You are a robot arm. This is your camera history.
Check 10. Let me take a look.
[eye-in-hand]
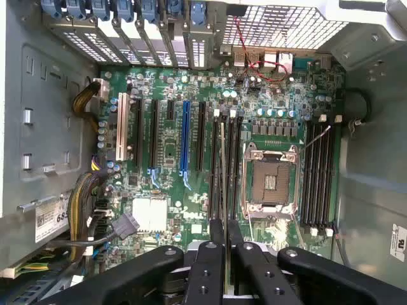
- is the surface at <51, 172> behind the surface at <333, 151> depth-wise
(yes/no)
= No.
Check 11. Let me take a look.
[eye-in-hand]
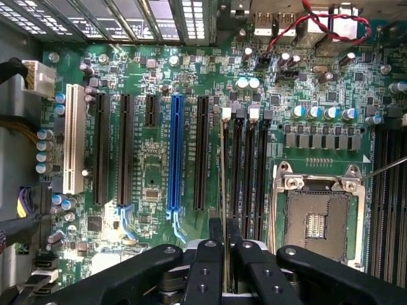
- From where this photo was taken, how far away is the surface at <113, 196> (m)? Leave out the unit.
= 0.204
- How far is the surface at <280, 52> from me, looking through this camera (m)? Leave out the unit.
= 0.198
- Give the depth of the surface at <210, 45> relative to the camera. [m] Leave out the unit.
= 0.200
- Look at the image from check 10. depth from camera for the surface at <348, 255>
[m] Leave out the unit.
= 0.315
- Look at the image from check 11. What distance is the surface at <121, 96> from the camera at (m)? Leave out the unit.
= 0.193
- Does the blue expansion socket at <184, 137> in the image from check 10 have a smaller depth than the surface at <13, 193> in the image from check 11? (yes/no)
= No.
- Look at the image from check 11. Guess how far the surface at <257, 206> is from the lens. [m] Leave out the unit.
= 0.199
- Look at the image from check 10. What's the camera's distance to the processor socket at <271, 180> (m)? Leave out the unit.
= 0.330
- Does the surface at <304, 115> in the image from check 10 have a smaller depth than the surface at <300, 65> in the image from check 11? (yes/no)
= No.
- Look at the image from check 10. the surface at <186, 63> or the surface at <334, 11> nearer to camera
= surface at <334, 11>
